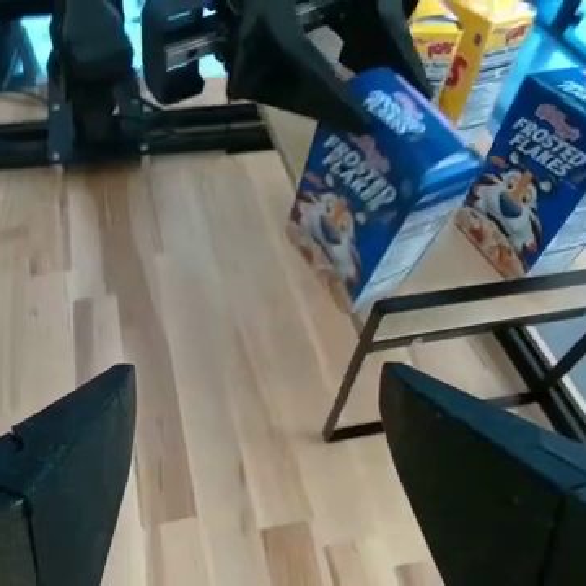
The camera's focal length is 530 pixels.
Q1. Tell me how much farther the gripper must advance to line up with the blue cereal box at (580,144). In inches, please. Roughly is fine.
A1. 8 inches.

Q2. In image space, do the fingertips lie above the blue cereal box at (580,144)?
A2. No.

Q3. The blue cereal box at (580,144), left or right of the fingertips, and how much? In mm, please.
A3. Right by 193 millimeters.

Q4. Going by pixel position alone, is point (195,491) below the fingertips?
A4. Yes.

